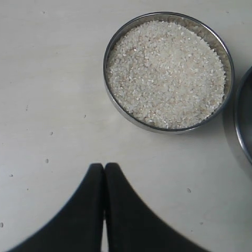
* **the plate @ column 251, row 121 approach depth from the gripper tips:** 7.7 in
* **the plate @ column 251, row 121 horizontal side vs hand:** Right
